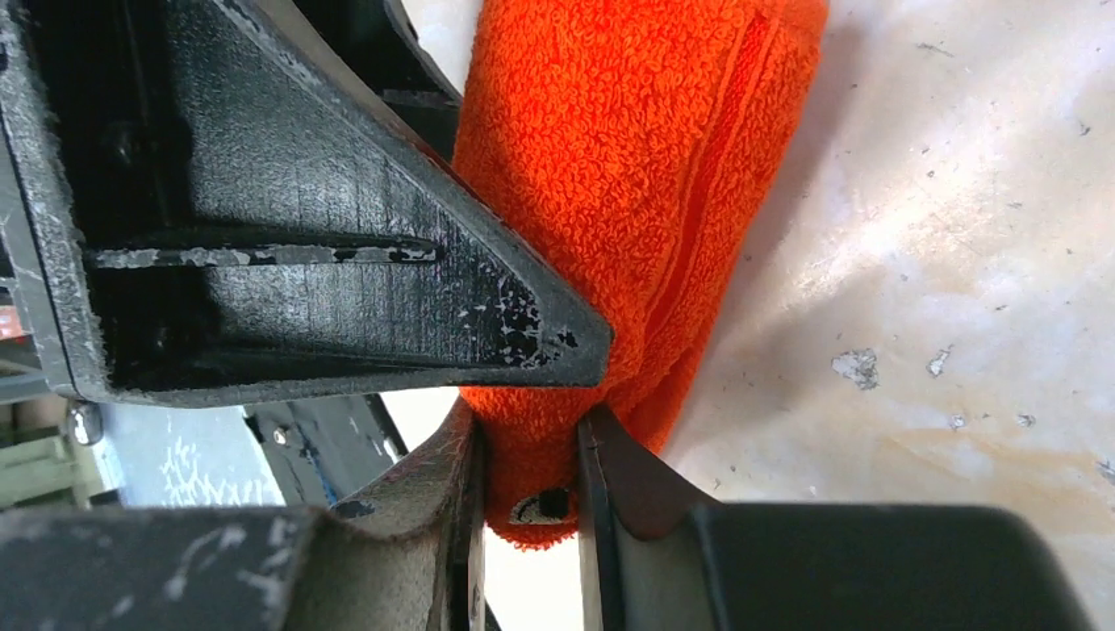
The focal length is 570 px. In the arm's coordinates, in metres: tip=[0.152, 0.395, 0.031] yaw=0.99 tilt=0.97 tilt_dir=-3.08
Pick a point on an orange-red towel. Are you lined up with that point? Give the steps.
Orange-red towel: pixel (637, 95)
Spot straight below the gripper: (588, 382)
Offset right in the picture ≈ 0.044 m
Offset up in the picture ≈ 0.065 m
Picture right, in the arm's axes = (cos(yaw), sin(yaw)) = (cos(0.99), sin(0.99)) = (0.549, 0.836)
Picture up, in the arm's axes = (-sin(yaw), cos(yaw)) = (-0.836, 0.549)
Move = offset right · picture right + offset up · picture up = 0.044 · (0.549, 0.836) + 0.065 · (-0.836, 0.549) = (-0.030, 0.072) m
Target = tip + move = (0.152, 0.395) + (-0.030, 0.072) = (0.122, 0.467) m
Length of the move = √((-0.030)² + 0.072²) = 0.078 m
Lined up (within 0.02 m)? 0.078 ≥ 0.02, so no
